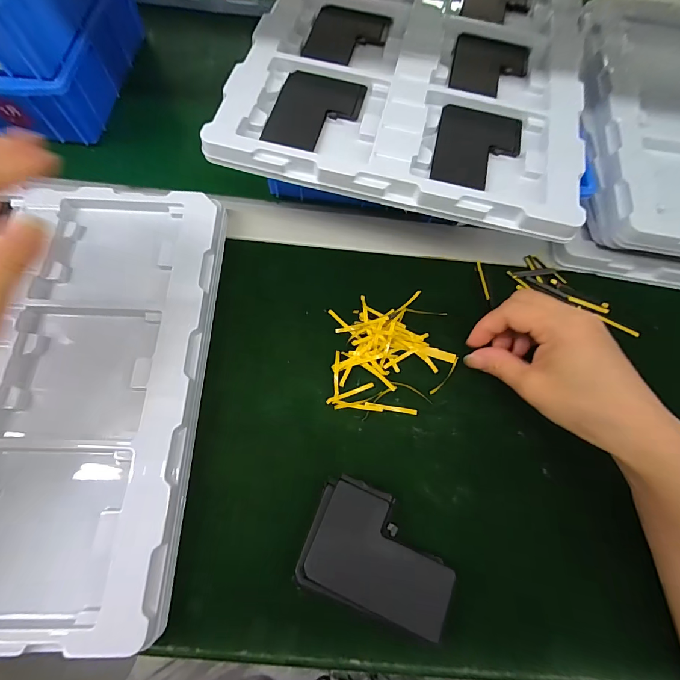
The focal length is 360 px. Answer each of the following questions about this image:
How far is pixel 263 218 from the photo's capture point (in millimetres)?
333

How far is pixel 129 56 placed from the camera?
1.257ft

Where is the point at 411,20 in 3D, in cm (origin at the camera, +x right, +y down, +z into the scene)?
(6.5, -28.8, 32.3)

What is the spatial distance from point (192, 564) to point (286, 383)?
0.432ft

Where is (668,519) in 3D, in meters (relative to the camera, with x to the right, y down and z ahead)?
(0.187, 0.102, 0.204)

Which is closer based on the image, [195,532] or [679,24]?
[195,532]

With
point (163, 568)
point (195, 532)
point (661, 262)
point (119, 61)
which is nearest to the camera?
point (163, 568)

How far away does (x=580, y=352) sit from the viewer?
0.213 meters

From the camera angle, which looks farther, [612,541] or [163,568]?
[612,541]

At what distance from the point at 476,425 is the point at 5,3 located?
0.446 meters

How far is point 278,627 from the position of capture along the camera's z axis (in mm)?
219

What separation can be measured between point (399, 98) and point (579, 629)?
1.314ft

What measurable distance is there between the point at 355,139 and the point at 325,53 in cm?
11.1

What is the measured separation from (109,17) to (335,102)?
25.7cm

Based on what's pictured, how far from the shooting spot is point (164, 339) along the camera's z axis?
0.261m

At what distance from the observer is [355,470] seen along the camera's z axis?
10.17 inches

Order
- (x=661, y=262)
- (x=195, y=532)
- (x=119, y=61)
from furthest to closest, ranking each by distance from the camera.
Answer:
(x=119, y=61)
(x=661, y=262)
(x=195, y=532)

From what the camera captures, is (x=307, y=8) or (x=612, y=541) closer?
(x=612, y=541)

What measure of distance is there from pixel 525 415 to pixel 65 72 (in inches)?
18.40

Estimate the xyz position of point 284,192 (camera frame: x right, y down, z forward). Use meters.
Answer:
(-0.052, -0.138, 0.335)

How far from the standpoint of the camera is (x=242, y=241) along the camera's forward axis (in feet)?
1.060

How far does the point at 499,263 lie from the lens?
0.325 m

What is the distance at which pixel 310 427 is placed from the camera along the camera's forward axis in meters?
0.265
